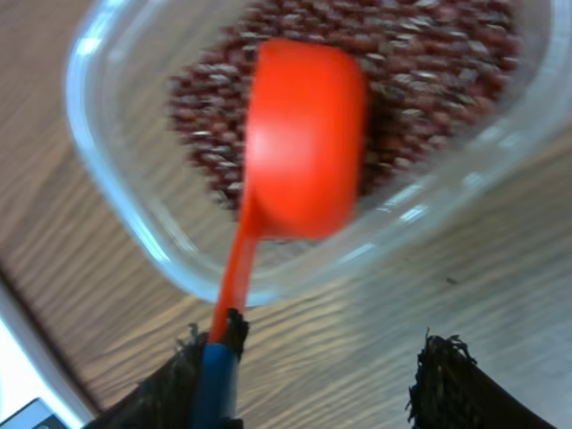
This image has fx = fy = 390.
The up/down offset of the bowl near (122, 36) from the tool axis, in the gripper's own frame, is 2.8 inches up.
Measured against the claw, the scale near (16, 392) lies left.
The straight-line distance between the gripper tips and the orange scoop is 1.9 inches.
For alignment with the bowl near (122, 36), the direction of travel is left.
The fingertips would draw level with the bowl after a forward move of 2.9 inches.
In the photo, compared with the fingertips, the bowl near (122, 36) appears higher.
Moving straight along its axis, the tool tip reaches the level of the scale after 4.2 inches.
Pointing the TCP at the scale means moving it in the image down.
